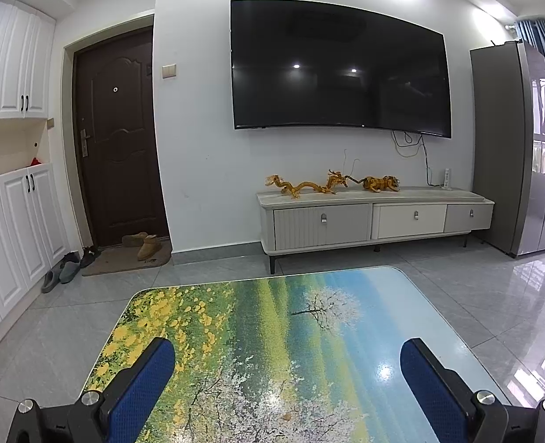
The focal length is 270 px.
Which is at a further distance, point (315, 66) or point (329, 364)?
point (315, 66)

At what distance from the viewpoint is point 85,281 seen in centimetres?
156.9

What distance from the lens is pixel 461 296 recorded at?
112.2 cm

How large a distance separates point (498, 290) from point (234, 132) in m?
1.79

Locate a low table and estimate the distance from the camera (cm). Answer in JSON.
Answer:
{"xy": [336, 309], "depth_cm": 42.8}

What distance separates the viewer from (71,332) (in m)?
1.05

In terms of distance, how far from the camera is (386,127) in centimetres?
158.8

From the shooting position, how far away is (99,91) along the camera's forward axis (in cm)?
181.0

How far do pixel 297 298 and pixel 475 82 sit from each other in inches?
94.07

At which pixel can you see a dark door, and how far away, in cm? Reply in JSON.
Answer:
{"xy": [117, 133], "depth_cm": 195.0}

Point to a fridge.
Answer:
[516, 147]

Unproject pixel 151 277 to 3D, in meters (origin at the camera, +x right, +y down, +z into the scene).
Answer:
(-0.773, 0.331, 1.574)

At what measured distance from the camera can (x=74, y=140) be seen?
1855 mm

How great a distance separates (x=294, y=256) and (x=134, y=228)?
147.1 cm

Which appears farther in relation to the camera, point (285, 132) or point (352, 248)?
point (352, 248)

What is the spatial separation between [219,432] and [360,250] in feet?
5.37

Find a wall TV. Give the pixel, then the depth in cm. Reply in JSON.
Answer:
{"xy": [336, 72], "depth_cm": 143.8}

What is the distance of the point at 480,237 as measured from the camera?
1.81m

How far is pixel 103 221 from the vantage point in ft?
7.00

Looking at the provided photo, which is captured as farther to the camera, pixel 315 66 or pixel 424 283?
pixel 315 66

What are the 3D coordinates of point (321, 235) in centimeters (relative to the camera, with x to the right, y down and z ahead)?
(27.2, 7.7, 148.9)

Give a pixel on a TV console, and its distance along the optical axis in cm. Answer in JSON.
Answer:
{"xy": [376, 217], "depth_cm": 151.3}
